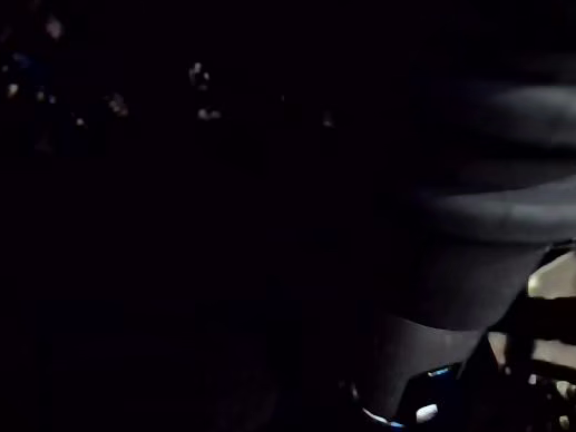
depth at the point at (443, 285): 89 millimeters
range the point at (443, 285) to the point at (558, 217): 35 millimeters
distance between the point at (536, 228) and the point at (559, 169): 16 millimeters
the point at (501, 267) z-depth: 90 millimeters
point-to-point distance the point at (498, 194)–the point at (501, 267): 20 millimeters
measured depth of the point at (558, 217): 91 millimeters
